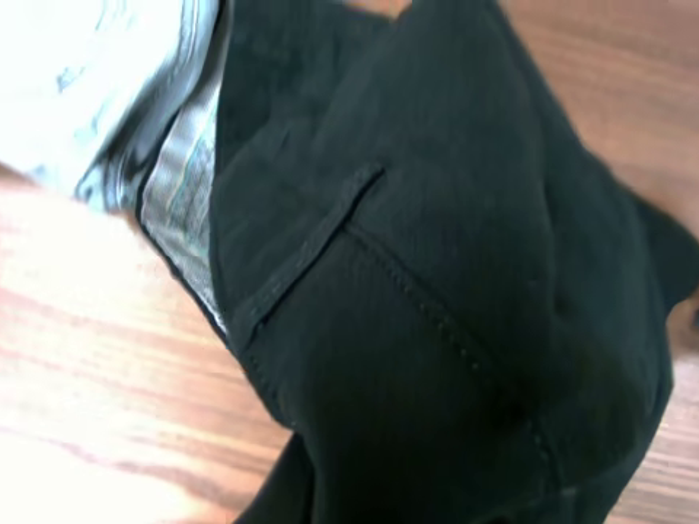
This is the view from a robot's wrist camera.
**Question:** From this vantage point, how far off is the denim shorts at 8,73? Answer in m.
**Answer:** 0.290

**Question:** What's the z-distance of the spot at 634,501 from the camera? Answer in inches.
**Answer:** 14.6

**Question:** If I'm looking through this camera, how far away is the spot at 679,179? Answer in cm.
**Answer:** 39.4

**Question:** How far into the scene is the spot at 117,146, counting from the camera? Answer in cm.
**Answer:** 29.2

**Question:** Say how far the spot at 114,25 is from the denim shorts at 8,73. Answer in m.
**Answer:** 0.072

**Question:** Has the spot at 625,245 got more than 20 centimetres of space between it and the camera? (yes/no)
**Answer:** yes

